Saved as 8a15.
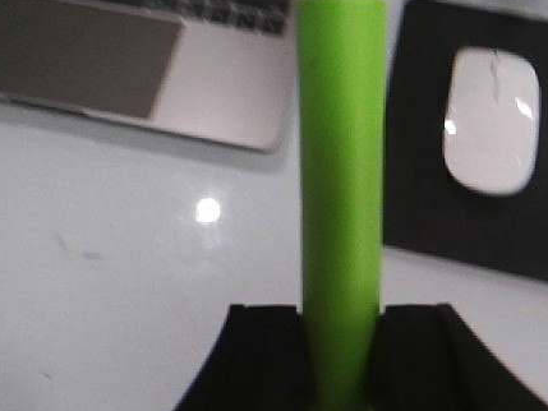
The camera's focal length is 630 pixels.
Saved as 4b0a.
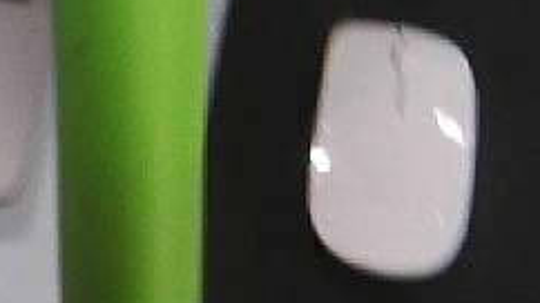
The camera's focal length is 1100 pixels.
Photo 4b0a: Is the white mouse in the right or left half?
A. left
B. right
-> B
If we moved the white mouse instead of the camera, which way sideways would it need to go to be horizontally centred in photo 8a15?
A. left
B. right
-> A
